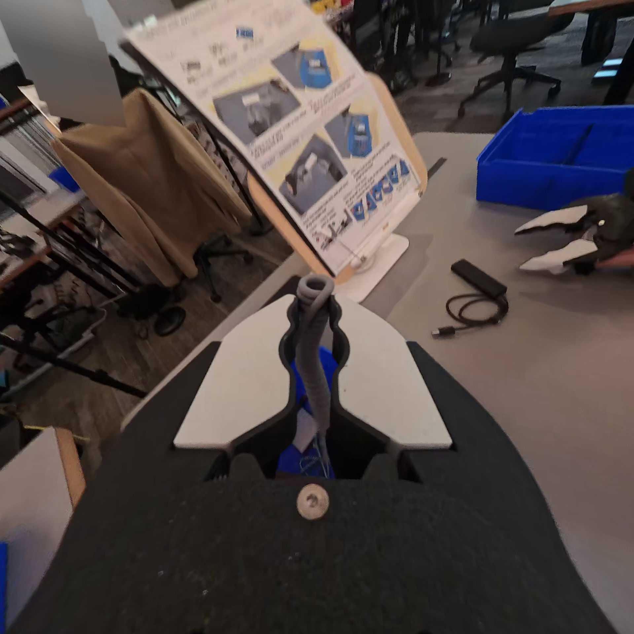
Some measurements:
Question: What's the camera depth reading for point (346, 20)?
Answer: 2.28 meters.

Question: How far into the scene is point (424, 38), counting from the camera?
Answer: 2.95 meters.

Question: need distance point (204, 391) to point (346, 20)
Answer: 3.39 meters.

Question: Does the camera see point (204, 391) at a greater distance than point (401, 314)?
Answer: No.

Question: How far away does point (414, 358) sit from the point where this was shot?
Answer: 0.09 meters.

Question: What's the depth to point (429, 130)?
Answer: 2.30 meters.

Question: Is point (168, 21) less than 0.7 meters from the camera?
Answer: Yes.

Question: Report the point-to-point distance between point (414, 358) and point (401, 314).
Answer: 0.47 meters.

